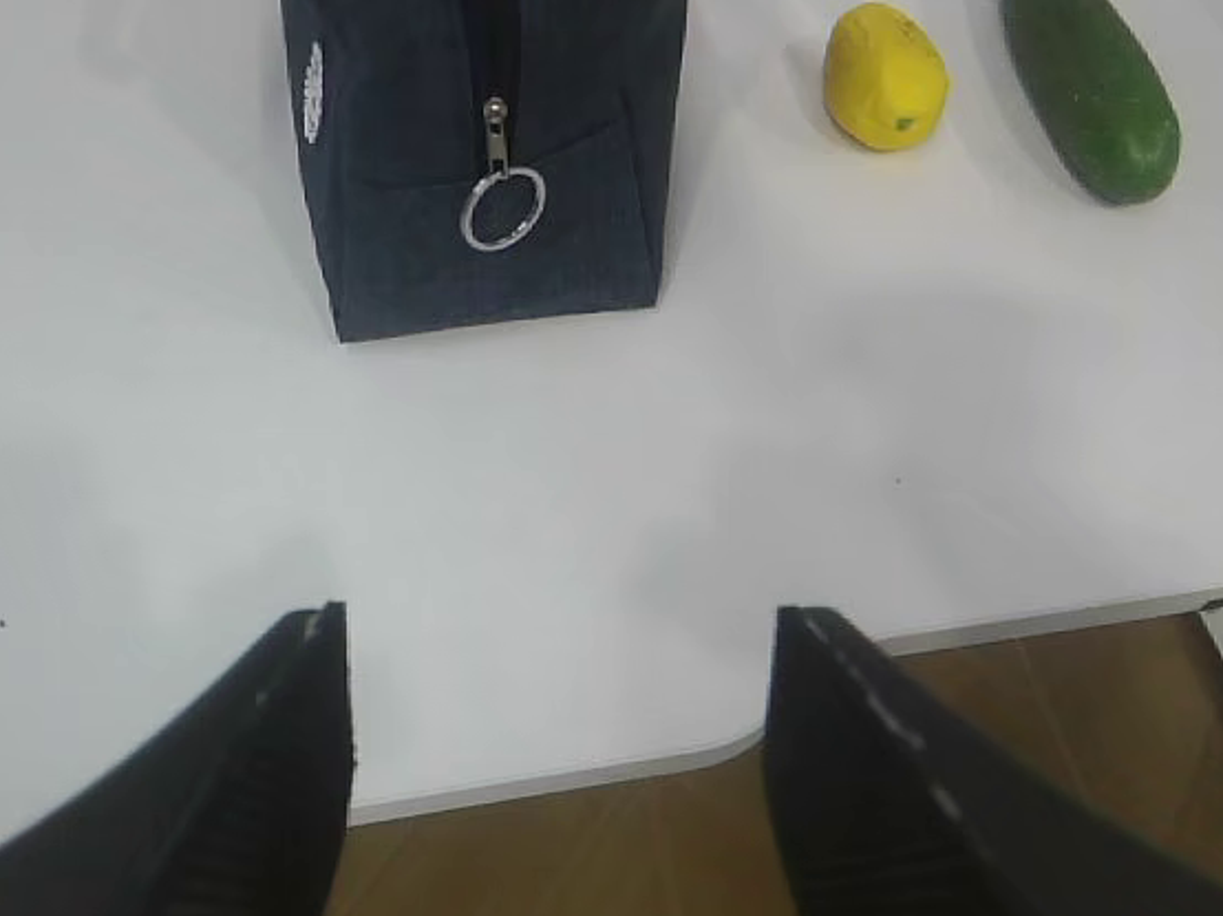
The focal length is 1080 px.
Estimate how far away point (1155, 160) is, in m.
0.45
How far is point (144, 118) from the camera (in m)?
0.51
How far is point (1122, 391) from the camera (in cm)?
41.5
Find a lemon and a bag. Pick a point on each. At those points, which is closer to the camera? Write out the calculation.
Lemon: at (886, 76), depth ≈ 46.6 cm
Bag: at (473, 104), depth ≈ 36.1 cm
Compare the depths: 36.1 < 46.6
Closer: bag
